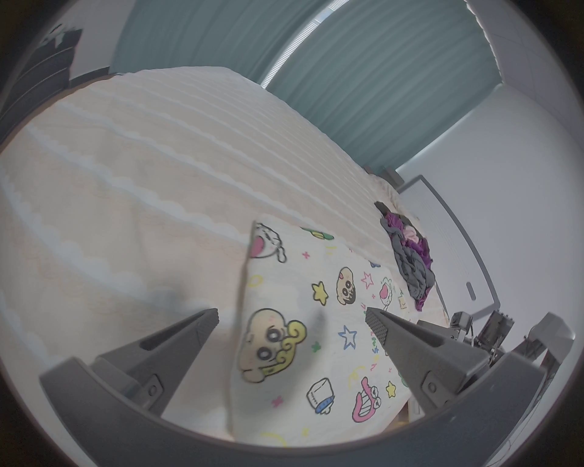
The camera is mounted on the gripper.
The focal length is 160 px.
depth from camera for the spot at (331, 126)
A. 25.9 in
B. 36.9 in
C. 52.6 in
C.
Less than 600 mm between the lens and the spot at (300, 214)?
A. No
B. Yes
B.
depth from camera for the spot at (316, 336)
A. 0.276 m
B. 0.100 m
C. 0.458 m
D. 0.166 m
B.
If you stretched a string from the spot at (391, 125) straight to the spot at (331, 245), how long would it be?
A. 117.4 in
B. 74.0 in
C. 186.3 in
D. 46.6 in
B.
